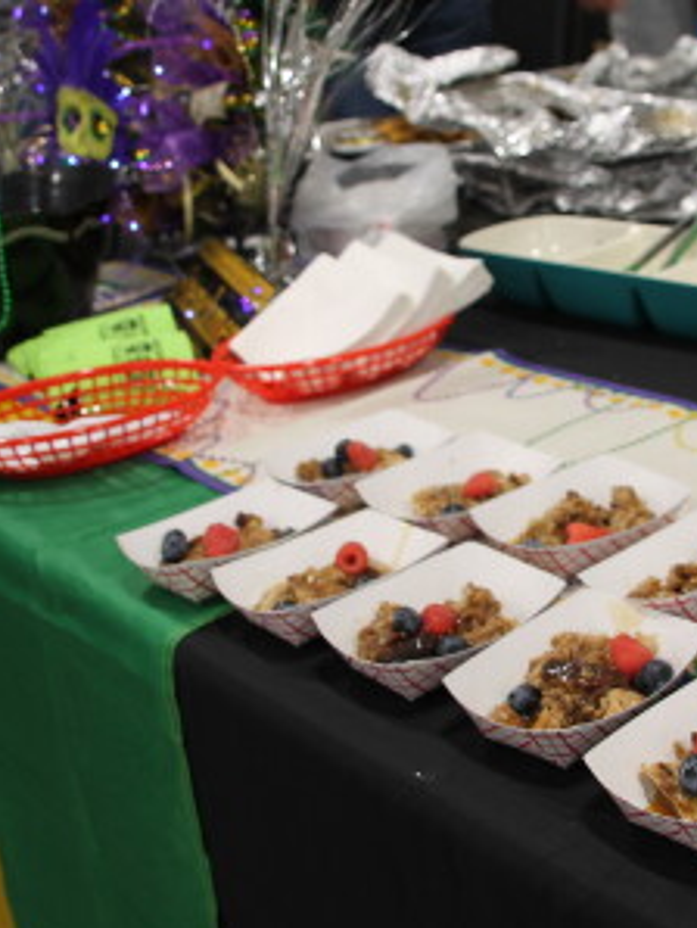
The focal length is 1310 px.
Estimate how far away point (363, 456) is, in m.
1.018
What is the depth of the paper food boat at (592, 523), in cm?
87.0
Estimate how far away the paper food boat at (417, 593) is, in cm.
77.3
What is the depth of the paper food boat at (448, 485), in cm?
94.7
